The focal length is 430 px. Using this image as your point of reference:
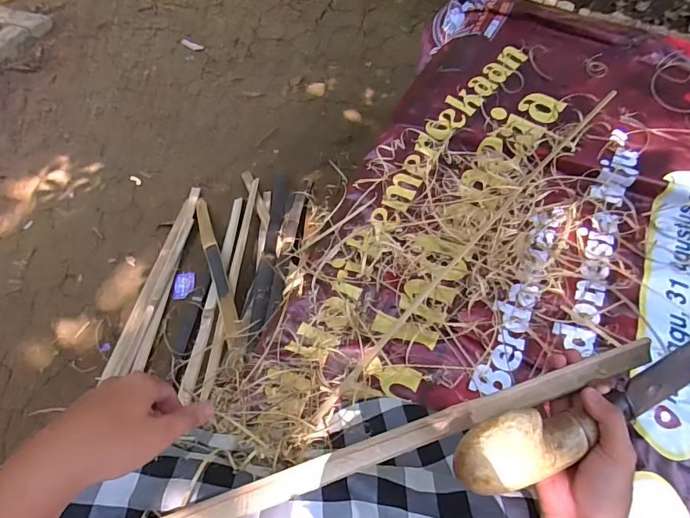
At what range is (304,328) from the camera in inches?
27.28

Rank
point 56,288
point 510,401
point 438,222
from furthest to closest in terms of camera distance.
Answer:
1. point 56,288
2. point 438,222
3. point 510,401

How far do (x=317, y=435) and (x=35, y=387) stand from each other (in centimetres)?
92.2

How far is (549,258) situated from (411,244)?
0.750 ft

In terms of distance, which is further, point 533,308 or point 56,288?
point 56,288

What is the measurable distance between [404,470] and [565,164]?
2.090 ft

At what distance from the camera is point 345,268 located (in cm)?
74.6

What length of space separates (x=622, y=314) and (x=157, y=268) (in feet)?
3.644

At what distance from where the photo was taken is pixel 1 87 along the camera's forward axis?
1.597m

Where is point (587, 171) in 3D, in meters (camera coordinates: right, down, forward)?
(0.432, -0.156, 0.772)

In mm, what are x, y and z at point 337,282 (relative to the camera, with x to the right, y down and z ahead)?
(-13, 40, 722)

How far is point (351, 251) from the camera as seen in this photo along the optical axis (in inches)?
29.45

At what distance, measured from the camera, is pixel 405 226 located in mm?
774

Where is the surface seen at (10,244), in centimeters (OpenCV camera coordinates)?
(-103.0, -4.3, 129.4)

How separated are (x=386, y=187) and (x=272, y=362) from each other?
0.401m

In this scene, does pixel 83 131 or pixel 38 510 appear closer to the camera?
pixel 38 510

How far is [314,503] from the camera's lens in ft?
1.306

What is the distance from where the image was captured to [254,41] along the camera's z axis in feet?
5.855

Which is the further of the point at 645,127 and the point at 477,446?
the point at 645,127

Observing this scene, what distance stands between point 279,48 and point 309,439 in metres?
1.642

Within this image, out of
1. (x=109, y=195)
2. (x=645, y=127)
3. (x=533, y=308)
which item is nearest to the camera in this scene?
(x=533, y=308)

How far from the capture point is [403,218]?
790 millimetres

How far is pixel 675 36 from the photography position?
102.0cm
